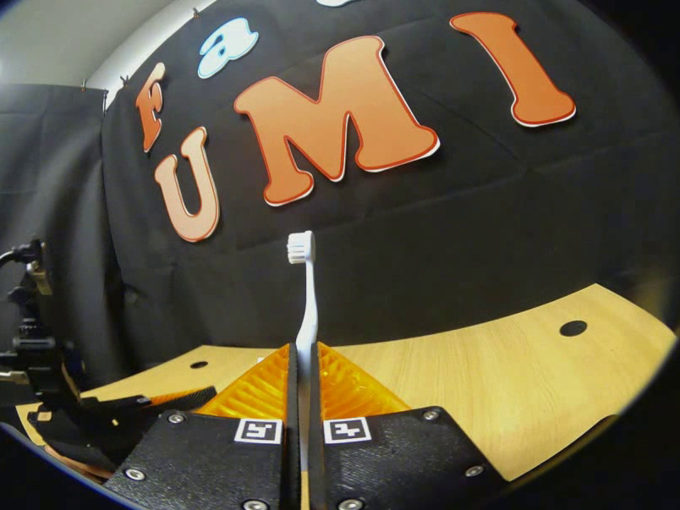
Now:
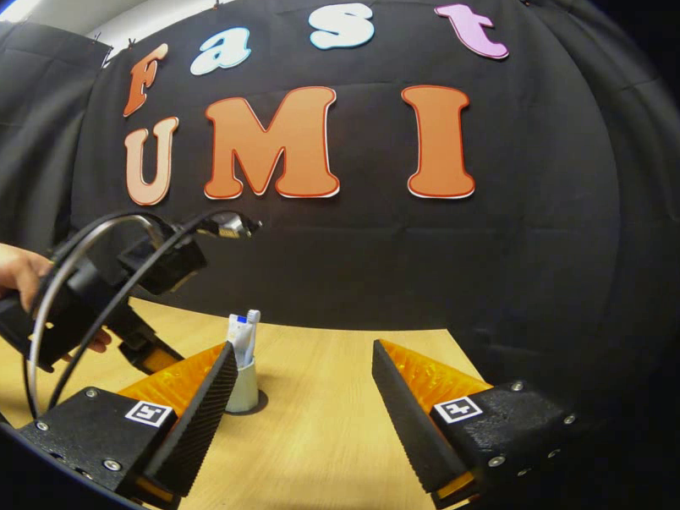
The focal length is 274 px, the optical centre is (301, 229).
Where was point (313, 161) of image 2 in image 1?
[392, 116]
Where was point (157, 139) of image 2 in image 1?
[189, 160]
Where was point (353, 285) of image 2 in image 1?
[497, 263]
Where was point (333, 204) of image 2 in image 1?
[438, 163]
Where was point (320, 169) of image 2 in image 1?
[405, 123]
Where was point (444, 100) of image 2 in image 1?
[493, 23]
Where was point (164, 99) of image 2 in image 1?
[181, 115]
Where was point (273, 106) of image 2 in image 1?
[314, 72]
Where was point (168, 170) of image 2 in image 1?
[213, 189]
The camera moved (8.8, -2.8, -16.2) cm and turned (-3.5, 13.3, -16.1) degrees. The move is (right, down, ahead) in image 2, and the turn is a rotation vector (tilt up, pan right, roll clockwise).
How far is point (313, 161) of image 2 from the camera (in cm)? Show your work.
Match in image 1: (392, 116)
Lens distortion: too large to triangulate
Estimated depth ≈ 57.8 cm
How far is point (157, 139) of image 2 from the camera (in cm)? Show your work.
Match in image 1: (189, 160)
Lens distortion: too large to triangulate
Estimated depth ≈ 74.3 cm
